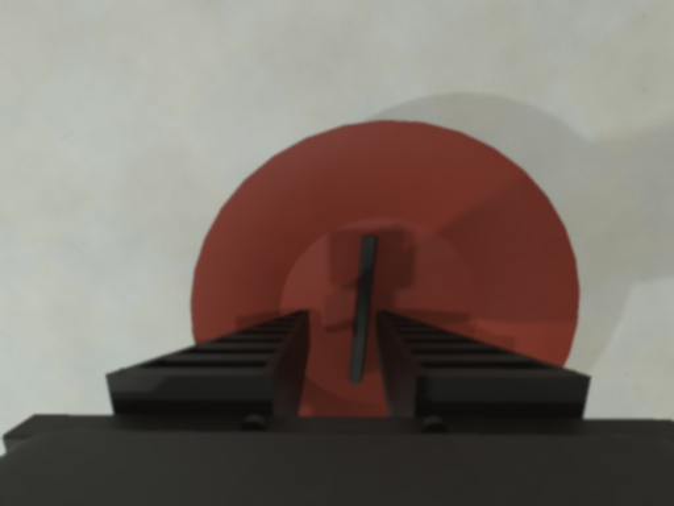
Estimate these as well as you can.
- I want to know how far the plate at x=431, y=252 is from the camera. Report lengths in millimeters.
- 109 mm
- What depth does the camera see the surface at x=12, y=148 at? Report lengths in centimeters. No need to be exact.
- 11 cm
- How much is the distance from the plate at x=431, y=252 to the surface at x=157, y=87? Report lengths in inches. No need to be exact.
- 5 in
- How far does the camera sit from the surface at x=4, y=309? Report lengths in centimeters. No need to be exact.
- 12 cm
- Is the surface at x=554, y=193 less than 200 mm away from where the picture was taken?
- yes
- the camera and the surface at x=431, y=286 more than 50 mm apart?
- yes
